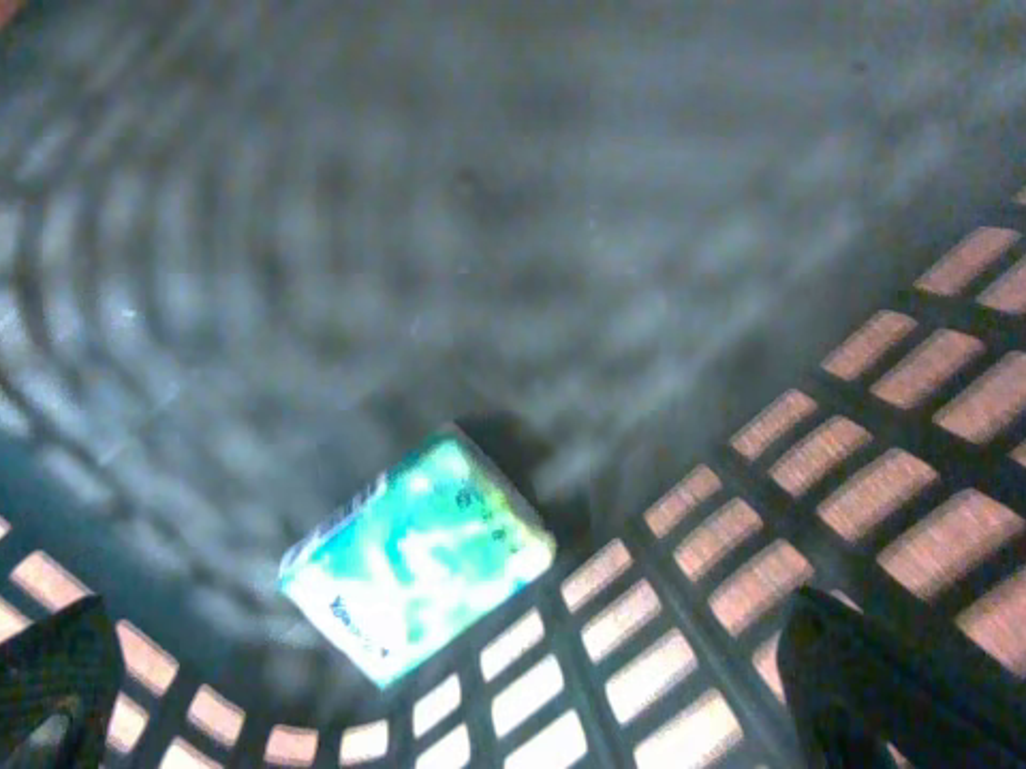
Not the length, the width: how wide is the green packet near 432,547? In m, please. 0.054 metres
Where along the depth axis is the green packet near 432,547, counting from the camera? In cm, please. 21.6 centimetres
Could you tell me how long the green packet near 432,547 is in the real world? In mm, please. 77 millimetres
